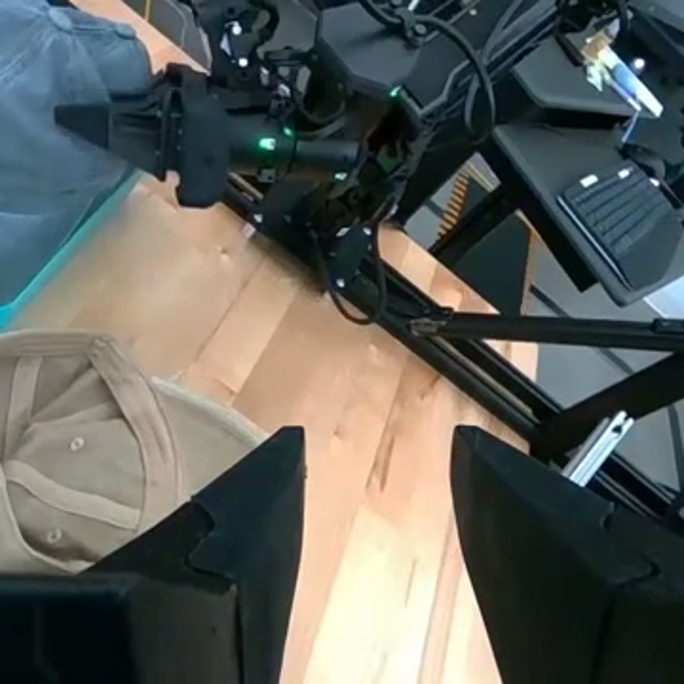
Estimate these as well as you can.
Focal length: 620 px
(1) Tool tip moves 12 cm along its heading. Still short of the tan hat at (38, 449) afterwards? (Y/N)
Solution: Y.
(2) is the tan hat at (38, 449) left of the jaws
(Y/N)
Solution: Y.
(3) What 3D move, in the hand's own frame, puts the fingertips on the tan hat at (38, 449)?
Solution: 17.8 cm left, 13.6 cm down, 24.5 cm forward.
